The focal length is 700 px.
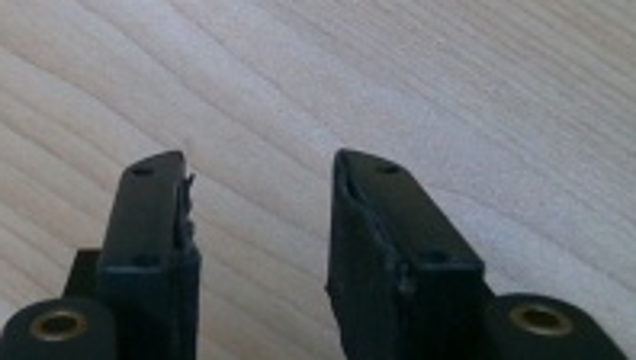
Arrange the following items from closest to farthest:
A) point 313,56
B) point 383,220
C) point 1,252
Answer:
point 383,220, point 1,252, point 313,56

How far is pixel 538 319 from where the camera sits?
76mm

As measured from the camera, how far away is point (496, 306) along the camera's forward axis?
0.08 meters

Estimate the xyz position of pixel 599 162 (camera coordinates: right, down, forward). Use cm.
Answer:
(5.8, -0.4, 15.9)

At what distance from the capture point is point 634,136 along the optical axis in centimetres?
16.2

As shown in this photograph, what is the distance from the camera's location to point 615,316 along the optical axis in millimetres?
151

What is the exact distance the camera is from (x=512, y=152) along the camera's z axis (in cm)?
15.7

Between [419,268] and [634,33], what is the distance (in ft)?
0.39

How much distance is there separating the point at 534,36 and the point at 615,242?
48mm

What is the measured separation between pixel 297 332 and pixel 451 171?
0.05m

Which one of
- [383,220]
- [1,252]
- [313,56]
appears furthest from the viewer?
[313,56]

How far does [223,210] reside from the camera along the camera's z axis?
0.15 metres

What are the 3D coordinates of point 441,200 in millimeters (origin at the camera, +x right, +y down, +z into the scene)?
(25, 4, 153)

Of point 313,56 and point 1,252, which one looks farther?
point 313,56

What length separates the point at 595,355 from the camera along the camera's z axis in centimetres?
7.0

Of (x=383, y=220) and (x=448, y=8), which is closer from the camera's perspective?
(x=383, y=220)

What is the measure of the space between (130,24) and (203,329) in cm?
7.0

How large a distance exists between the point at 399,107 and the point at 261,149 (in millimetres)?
32

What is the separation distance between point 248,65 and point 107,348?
99 millimetres

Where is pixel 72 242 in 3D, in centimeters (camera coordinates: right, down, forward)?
(-5.1, 1.3, 13.9)

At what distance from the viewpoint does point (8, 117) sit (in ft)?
0.47

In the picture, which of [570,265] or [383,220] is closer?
[383,220]

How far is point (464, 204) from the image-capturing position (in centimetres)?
15.3
